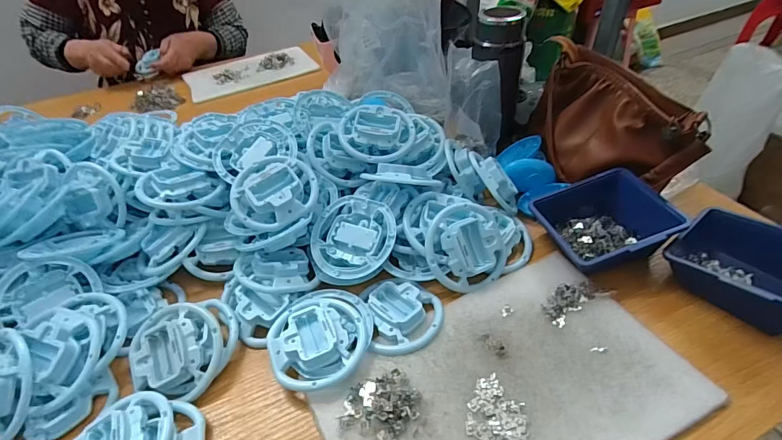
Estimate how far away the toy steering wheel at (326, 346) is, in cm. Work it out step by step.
Edge pixels: (266, 340), (371, 340)
Physical size ≈ 11.1 cm
Size in the image = 371 - 266 = 105 px
Focal length ≈ 410 px
Distance = focal length * physical size / size in the image = 410 * 11.1 / 105 = 43.3 cm
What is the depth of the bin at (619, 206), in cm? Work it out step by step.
Edge pixels: (532, 203), (689, 225)
Physical size ≈ 19.5 cm
Size in the image = sqrt((689 - 532)^2 + (225 - 203)^2) = 159 px
Distance = focal length * physical size / size in the image = 410 * 19.5 / 159 = 50.3 cm
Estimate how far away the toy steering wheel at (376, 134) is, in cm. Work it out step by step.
Edge pixels: (338, 134), (415, 134)
Physical size ≈ 10.6 cm
Size in the image = 415 - 338 = 77 px
Distance = focal length * physical size / size in the image = 410 * 10.6 / 77 = 56.4 cm
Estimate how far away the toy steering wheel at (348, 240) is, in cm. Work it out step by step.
Edge pixels: (352, 195), (351, 285)
Physical size ≈ 11.0 cm
Size in the image = sqrt((352 - 351)^2 + (285 - 195)^2) = 90 px
Distance = focal length * physical size / size in the image = 410 * 11.0 / 90 = 50.1 cm
